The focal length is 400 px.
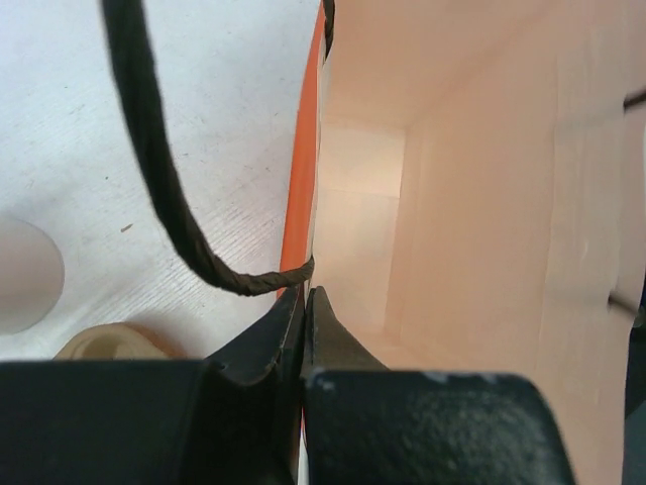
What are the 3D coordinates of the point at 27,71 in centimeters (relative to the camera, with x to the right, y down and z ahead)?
(-27.6, -16.5, 37.0)

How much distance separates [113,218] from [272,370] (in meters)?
0.36

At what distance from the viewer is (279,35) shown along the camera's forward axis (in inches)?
16.37

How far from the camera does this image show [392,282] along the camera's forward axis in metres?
0.39

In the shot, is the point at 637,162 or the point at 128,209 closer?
the point at 637,162

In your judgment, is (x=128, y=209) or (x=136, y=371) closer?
(x=136, y=371)

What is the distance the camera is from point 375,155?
388 mm

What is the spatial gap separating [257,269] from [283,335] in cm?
30.5

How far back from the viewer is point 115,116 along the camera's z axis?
0.38 m

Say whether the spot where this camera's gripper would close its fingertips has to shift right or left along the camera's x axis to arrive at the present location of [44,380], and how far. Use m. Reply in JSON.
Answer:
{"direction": "left", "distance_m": 0.018}

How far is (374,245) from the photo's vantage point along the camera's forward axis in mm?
388

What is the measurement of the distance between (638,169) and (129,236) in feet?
1.25

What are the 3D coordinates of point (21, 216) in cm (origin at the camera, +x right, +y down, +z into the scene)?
(-27.4, -2.8, 35.9)

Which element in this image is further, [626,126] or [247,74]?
[247,74]

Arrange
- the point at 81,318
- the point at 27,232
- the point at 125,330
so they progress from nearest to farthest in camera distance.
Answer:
1. the point at 125,330
2. the point at 27,232
3. the point at 81,318

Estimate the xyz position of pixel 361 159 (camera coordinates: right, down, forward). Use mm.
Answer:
(40, -85, 386)

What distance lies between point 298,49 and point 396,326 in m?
0.30

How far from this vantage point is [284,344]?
0.290 feet

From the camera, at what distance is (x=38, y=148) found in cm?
36.6

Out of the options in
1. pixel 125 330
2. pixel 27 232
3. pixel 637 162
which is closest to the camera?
pixel 637 162

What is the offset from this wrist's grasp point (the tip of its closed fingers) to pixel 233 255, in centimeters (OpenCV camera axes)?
(-8.1, -0.9, 24.0)

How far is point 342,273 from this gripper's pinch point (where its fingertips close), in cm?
23.5

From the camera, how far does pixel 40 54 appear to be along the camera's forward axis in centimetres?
37.3

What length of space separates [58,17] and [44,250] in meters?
0.23

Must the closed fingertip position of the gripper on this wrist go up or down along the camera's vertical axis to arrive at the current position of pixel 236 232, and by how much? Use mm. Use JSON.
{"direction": "up", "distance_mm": 31}

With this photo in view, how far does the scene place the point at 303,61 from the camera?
41.9cm
